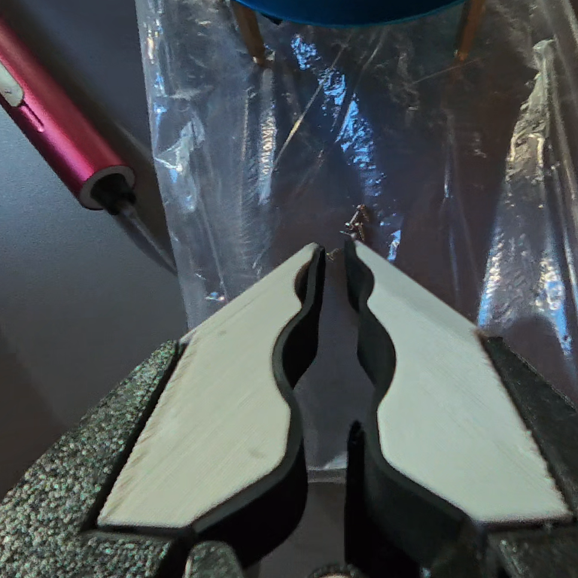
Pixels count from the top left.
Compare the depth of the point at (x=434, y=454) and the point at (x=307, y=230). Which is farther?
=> the point at (x=307, y=230)
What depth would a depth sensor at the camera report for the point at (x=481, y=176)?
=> 15.4 cm
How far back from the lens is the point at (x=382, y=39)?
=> 16.9 cm
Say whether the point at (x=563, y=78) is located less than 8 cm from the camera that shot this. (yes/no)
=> no
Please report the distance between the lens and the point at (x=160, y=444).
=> 7.6 cm
